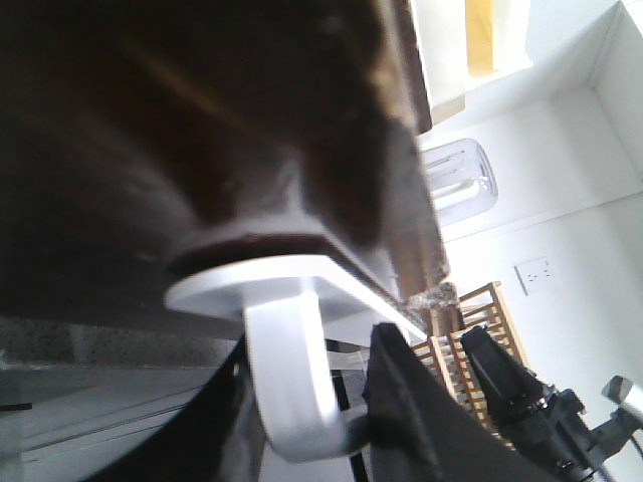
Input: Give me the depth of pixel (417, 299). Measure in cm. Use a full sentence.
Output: Pixel (417, 299) is at a depth of 15.7 centimeters.
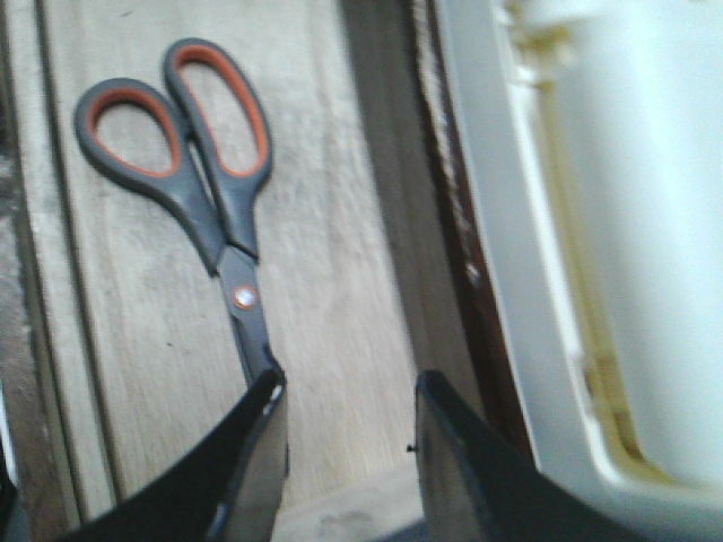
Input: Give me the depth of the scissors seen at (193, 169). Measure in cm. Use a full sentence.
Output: The scissors seen at (193, 169) is at a depth of 23.3 centimeters.
